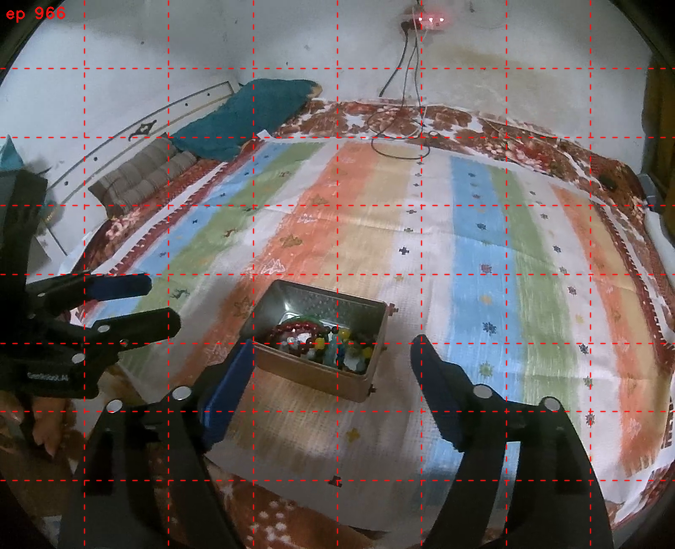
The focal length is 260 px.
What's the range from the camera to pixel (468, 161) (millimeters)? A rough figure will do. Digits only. 631
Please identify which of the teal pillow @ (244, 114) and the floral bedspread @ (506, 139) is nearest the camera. floral bedspread
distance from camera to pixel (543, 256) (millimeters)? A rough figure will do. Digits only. 376
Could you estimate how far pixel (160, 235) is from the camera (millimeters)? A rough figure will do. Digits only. 499
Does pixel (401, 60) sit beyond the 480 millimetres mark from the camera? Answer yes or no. Yes
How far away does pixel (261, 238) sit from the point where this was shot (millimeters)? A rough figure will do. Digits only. 454
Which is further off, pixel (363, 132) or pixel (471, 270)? pixel (363, 132)
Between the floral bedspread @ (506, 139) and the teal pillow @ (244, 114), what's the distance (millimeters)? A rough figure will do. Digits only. 975
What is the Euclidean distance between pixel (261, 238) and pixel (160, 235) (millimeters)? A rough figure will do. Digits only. 280
